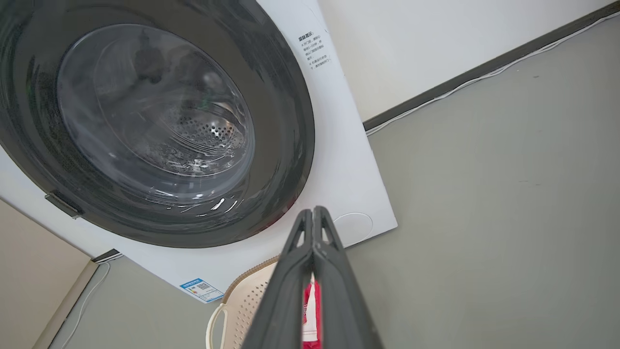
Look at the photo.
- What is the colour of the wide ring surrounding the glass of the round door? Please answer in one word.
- Black
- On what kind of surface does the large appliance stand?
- A plain grey floor
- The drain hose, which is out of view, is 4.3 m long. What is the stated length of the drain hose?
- The drain hose is stated to be 4.3 m long.
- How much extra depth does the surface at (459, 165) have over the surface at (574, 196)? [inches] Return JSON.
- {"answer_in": 8}
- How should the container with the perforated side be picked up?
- Lift it gently by its handle and keep it upright so that its contents do not fall out.
